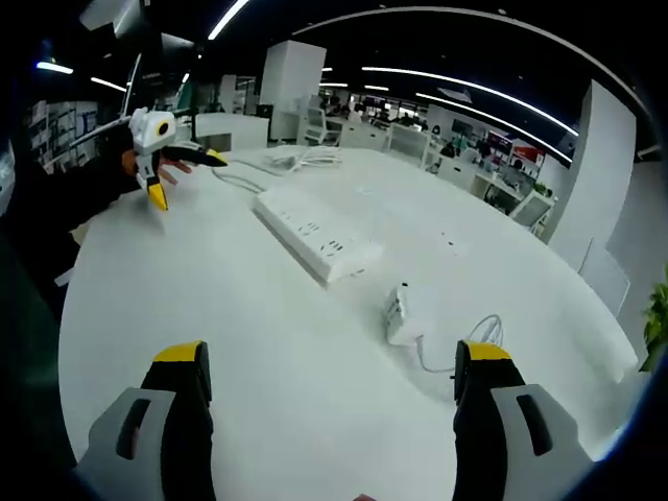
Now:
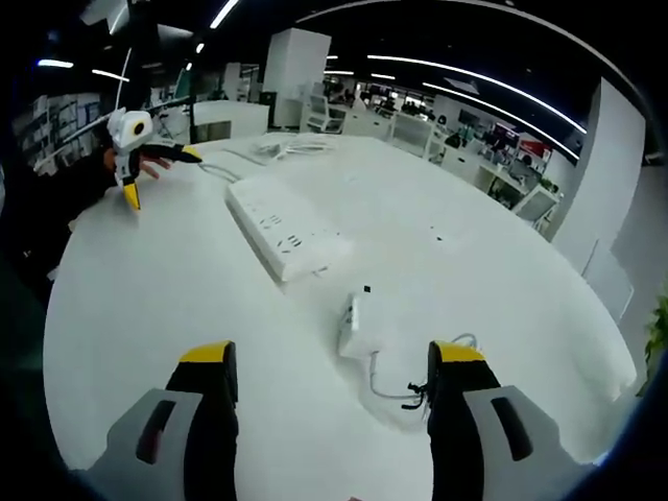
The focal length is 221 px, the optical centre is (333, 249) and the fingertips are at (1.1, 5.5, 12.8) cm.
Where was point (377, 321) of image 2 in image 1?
[424, 309]
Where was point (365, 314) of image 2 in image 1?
[412, 304]
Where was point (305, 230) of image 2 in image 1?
[343, 236]
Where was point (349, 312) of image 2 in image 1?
[396, 304]
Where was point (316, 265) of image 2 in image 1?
[355, 268]
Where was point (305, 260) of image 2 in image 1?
[345, 263]
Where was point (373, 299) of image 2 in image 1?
[415, 292]
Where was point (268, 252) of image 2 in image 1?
[311, 256]
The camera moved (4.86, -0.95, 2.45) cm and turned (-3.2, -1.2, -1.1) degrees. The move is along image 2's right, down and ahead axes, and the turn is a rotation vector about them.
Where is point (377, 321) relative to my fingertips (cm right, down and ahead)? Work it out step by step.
Same point in image 1: (424, 309)
Lens distortion: too large to triangulate
Estimated depth ≈ 16.0 cm
Right of the camera ≈ 3.4 cm
Down from the camera ≈ 5.5 cm
Offset = (right, down, depth) − fingertips = (3.4, 5.5, 16.0) − (1.1, 5.5, 12.8) = (2.3, 0.0, 3.2) cm
Is that point where the fingertips would close? no
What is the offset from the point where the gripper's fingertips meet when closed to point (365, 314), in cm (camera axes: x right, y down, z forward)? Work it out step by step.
Same point in image 1: (412, 304)
Lens distortion: too large to triangulate
Estimated depth ≈ 16.3 cm
Right of the camera ≈ 2.5 cm
Down from the camera ≈ 5.0 cm
Offset = (right, down, depth) − fingertips = (2.5, 5.0, 16.3) − (1.1, 5.5, 12.8) = (1.4, -0.5, 3.5) cm
Is that point where the fingertips would close? no
